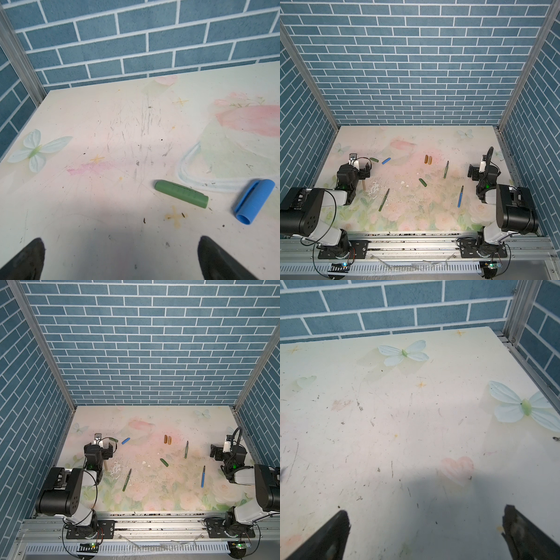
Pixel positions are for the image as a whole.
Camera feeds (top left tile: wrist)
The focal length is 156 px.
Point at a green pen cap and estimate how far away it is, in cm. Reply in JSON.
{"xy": [181, 193], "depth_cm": 18.5}
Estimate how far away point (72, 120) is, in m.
0.34
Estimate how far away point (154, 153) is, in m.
0.24
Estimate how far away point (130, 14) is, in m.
0.32
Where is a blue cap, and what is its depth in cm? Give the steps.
Pixel: (254, 201)
Opposite edges: (239, 221), (266, 179)
Apparent size = sqrt((266 - 239)**2 + (221 - 179)**2) = 50 px
True size ~ 5.7 cm
Depth = focal length * true size / apparent size = 156 * 5.7 / 50 = 17.8 cm
